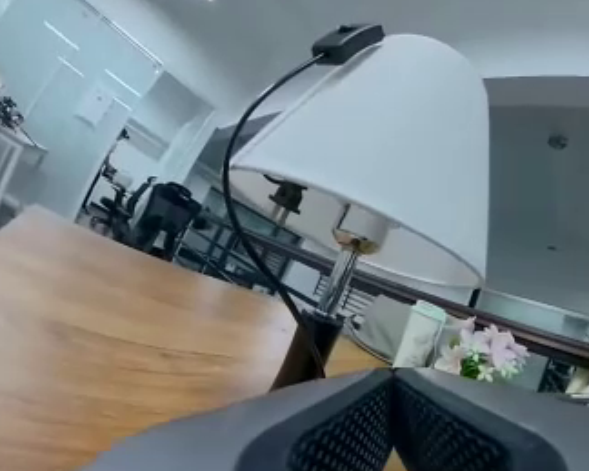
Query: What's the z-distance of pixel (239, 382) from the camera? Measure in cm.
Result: approx. 34.9cm
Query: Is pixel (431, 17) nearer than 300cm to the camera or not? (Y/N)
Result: Y
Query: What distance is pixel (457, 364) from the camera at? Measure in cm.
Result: approx. 38.6cm
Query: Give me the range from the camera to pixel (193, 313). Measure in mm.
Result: approx. 549mm
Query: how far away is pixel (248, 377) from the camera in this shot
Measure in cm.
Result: approx. 37.4cm
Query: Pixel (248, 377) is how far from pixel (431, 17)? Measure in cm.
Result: approx. 284.2cm
